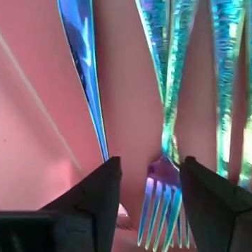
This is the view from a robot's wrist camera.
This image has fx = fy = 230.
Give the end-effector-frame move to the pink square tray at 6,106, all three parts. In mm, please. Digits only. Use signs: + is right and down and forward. [-87, -18, 43]
